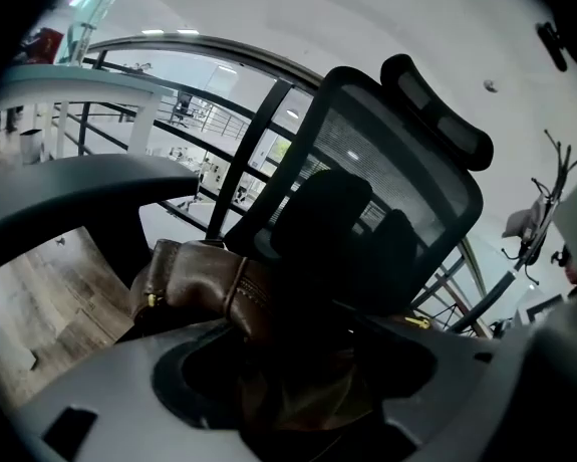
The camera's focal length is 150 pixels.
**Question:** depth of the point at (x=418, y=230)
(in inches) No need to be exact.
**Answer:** 11 in

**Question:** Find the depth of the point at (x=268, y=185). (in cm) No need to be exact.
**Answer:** 28 cm

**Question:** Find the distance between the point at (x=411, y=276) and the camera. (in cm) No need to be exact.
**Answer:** 28 cm

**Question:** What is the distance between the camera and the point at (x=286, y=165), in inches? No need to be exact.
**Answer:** 11 in

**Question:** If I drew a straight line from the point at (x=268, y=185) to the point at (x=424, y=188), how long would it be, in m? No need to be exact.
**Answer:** 0.34 m

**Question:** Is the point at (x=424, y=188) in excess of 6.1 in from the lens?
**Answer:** Yes

